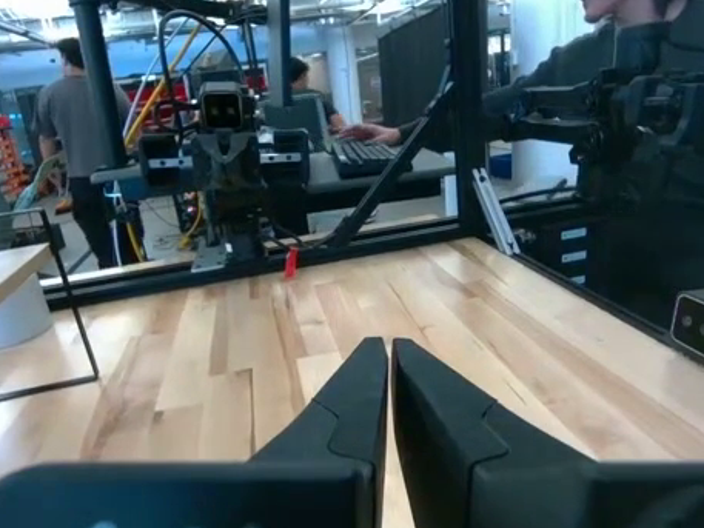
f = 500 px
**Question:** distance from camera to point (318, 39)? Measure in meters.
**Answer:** Roughly 3.001 meters from the viewpoint.

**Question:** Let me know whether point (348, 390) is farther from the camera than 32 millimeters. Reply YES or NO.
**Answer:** YES

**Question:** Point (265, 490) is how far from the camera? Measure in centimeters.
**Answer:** Roughly 3.5 centimeters.

